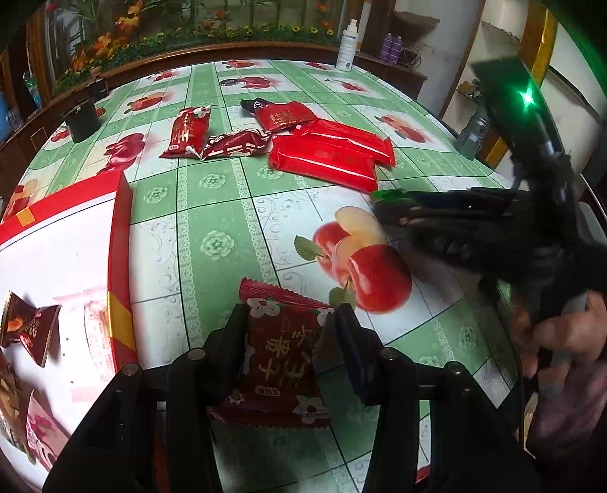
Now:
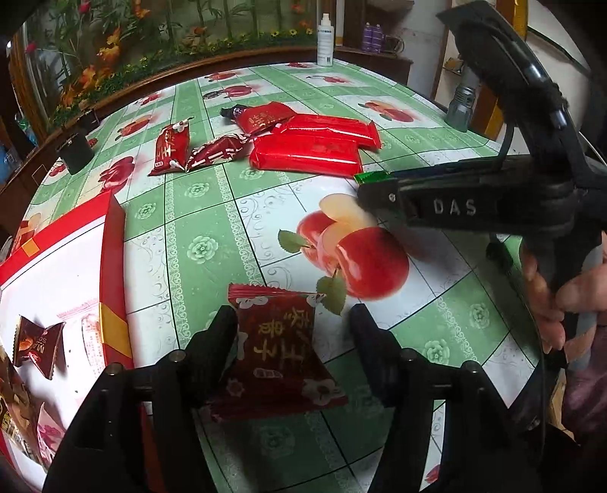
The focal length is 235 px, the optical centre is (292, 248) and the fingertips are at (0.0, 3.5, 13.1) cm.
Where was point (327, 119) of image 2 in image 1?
[346, 129]
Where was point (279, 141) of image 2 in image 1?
[299, 144]
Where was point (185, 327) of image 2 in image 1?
[196, 324]
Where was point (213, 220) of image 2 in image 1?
[229, 215]
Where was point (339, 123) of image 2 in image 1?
[358, 135]
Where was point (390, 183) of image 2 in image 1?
[401, 207]
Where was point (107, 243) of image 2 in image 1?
[116, 225]
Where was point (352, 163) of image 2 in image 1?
[368, 178]
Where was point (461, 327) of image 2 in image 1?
[451, 347]
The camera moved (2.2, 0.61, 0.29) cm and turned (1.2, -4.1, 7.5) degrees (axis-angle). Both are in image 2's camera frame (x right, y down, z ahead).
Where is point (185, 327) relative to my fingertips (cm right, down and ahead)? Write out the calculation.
Same point in image 1: (196, 324)
Lens distortion: too large to triangulate
Estimated depth: about 12.0 cm
Right of the camera: about -6.2 cm
Down from the camera: about 4.6 cm
Offset = (right, down, depth) - fingertips = (-6.2, 4.6, 12.0) - (0.0, 3.5, 13.1) = (-6.2, 1.1, -1.1) cm
Between the fingers? no
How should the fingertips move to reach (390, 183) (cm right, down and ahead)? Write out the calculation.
Same point in image 1: (401, 207)
Lens distortion: too large to triangulate
Estimated depth: about 13.1 cm
Right of the camera: about 6.0 cm
Down from the camera: about -4.0 cm
Offset = (right, down, depth) - fingertips = (6.0, -4.0, 13.1) - (0.0, 3.5, 13.1) = (6.0, -7.5, 0.0) cm
Between the fingers? no
